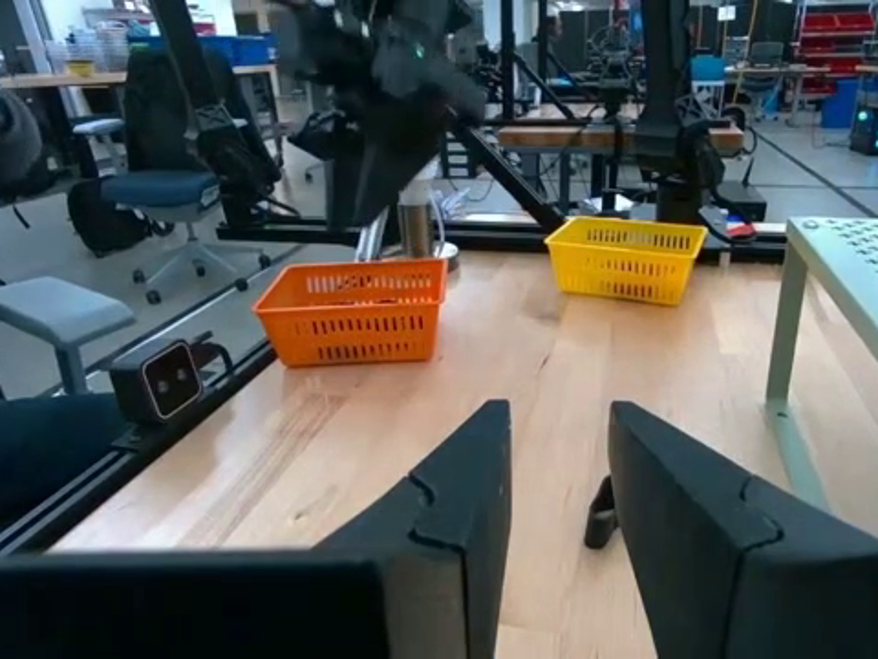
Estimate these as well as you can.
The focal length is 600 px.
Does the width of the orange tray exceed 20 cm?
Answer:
no
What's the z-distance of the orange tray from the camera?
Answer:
46.7 cm
